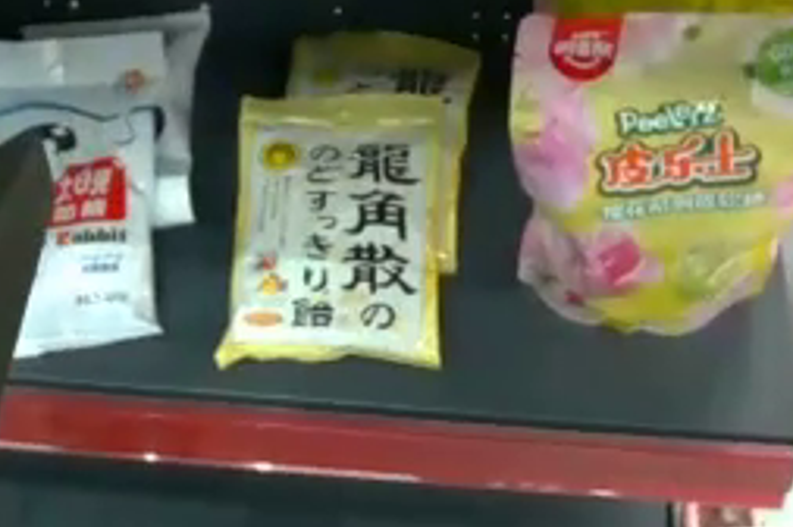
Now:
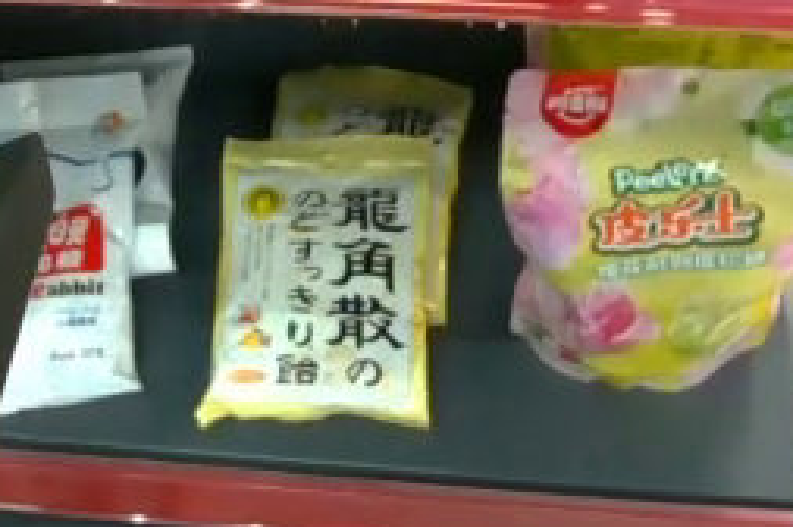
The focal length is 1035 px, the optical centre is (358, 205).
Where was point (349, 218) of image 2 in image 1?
[362, 170]
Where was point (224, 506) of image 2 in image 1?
[237, 444]
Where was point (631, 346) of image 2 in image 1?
[635, 288]
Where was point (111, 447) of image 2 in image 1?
[131, 387]
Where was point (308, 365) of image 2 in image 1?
[323, 308]
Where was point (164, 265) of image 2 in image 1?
[184, 216]
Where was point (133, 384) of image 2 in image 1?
[153, 327]
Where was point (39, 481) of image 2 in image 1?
[59, 421]
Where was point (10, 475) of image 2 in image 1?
[32, 416]
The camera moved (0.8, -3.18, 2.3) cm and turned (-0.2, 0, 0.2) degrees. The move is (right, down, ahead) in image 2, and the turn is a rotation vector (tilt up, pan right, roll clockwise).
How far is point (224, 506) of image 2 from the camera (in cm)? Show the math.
Match in image 1: (237, 444)
Lens distortion: small
Corrected for the turn = (237, 444) rotated by (0.2, 0, -0.2) degrees = (238, 441)
Parallax in y = 441 - 506 = -65 px
Pixels from centre = 441 - 205 = 236 px
Depth = (focal length · move down - pixels from centre · move ahead) / parallax = (1035 · (-3.18) - 236 · 2.3) / (-65) = (-3291.3 - 542.8) / (-65) = -3834.1 / (-65) = 59.0 cm
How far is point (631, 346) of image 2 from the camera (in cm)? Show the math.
Match in image 1: (635, 288)
Lens distortion: small
Corrected for the turn = (635, 288) rotated by (0.2, 0, -0.2) degrees = (635, 283)
Parallax in y = 283 - 346 = -63 px
Pixels from centre = 283 - 205 = 78 px
Depth = (focal length · move down - pixels from centre · move ahead) / parallax = (1035 · (-3.18) - 78 · 2.3) / (-63) = (-3291.3 - 179.4) / (-63) = -3470.7 / (-63) = 55.1 cm
